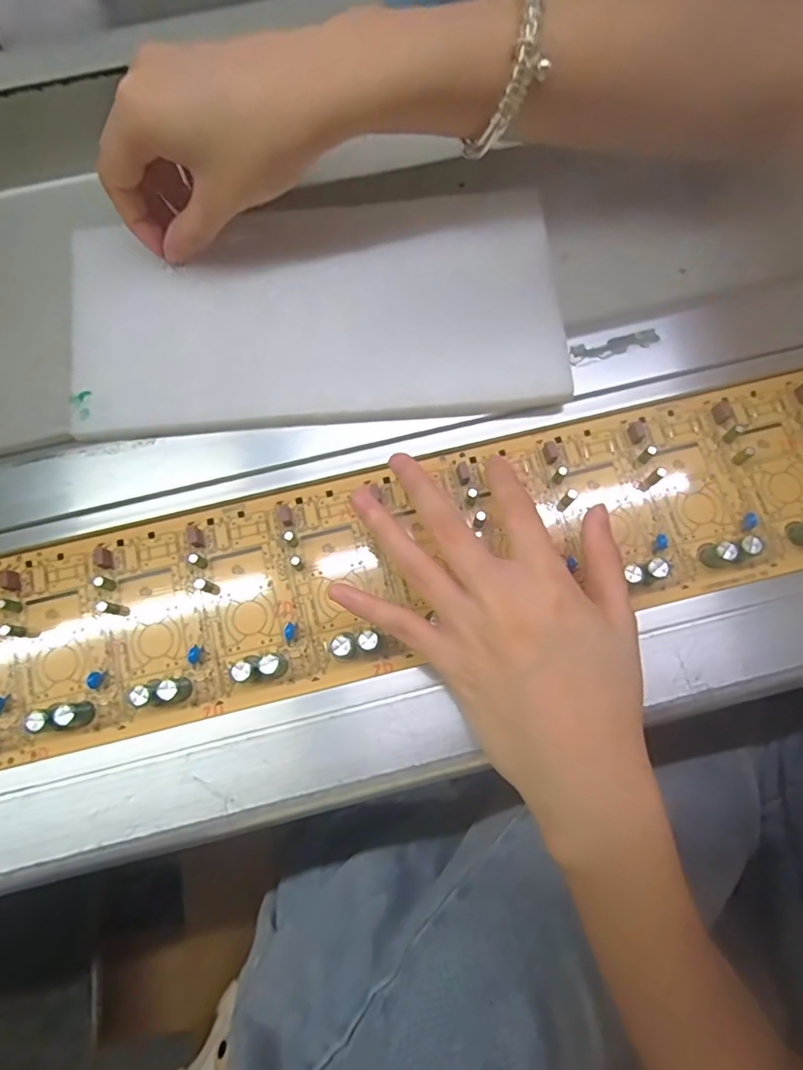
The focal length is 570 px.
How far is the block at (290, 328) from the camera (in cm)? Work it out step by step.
Opposite edges: (71, 335), (556, 297)
Real size ≈ 23.8 cm
Size in pixels = sqrt((556 - 71)^2 + (335 - 297)^2) = 486 px
Distance = focal length * real size / size in pixels = 570 * 23.8 / 486 = 27.9 cm
